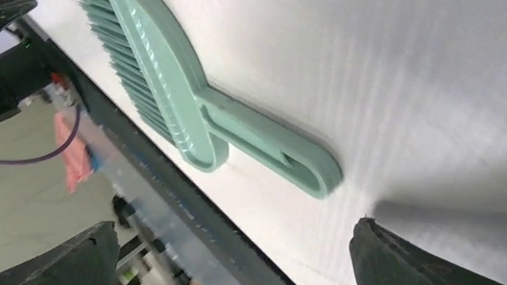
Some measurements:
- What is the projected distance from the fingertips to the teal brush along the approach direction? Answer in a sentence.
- For the fingertips to be even with the teal brush, the arm must advance 0.085 metres.
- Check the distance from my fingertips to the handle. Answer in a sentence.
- The Euclidean distance from the gripper fingertips to the handle is 0.041 metres.
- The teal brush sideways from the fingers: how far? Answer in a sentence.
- The left/right gap between the gripper fingers and the teal brush measures 0.019 metres to the left.
